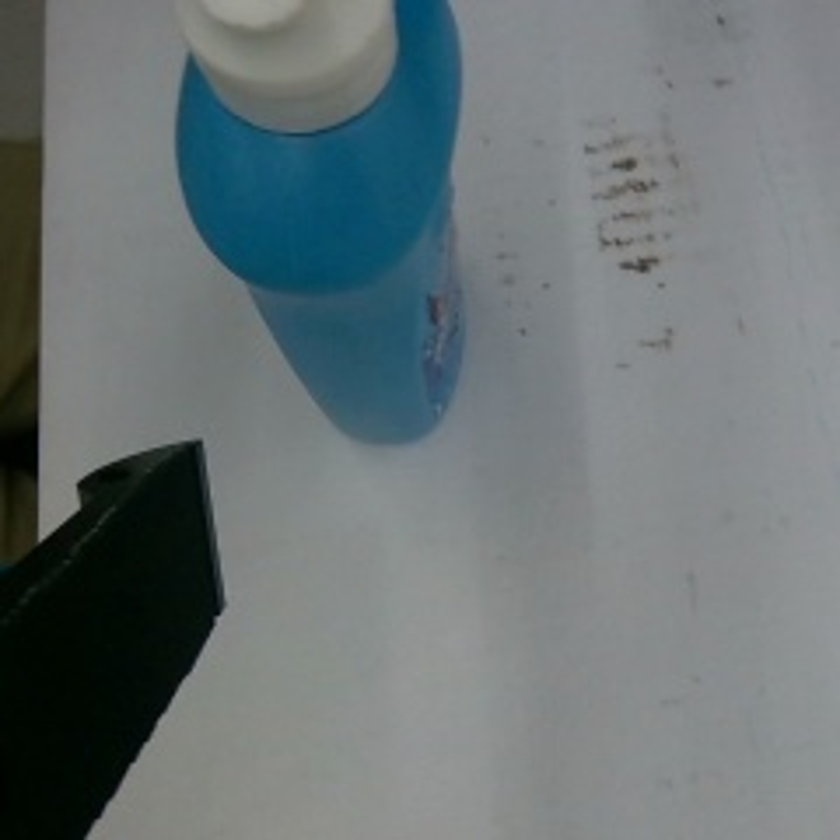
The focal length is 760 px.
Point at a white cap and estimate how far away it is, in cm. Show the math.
Location: (295, 57)
Endpoints: (201, 66), (393, 66)
Apparent span = 393 − 201 = 192 px
Actual span ≈ 3.0 cm
Distance from the camera = focal length × actual span / apparent span = 760 × 3.0 / 192 = 11.9 cm
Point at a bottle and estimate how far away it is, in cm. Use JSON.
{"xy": [316, 117], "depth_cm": 12.0}
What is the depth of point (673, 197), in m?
0.317
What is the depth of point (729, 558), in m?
0.283
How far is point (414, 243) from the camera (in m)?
0.145
